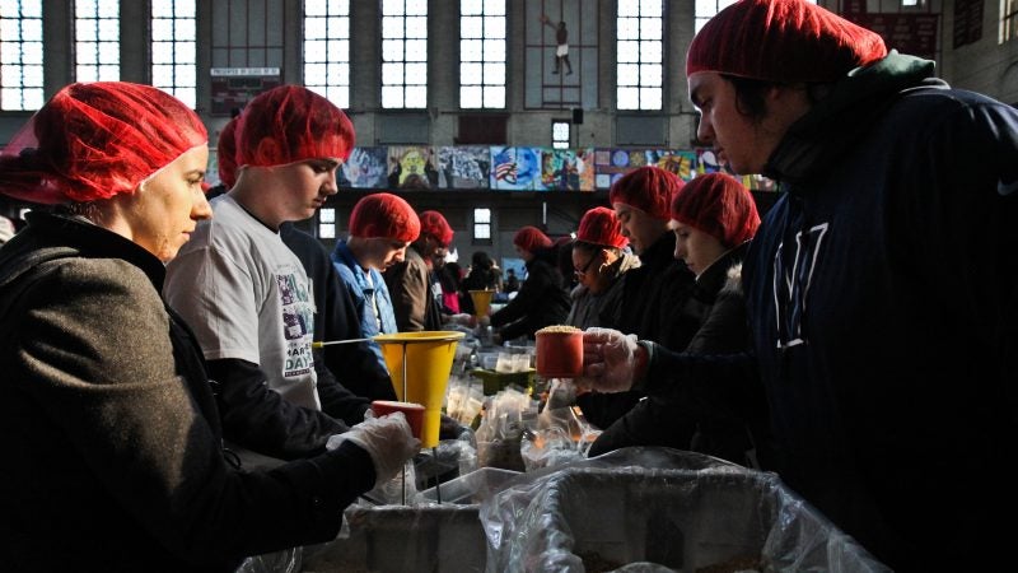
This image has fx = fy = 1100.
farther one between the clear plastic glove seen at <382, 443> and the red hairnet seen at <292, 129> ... The red hairnet.
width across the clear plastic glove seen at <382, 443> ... 0.11 m.
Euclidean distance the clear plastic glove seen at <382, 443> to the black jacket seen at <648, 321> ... 1.35 m.
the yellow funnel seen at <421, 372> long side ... 0.20 m.
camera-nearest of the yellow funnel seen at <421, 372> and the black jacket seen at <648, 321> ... The yellow funnel.
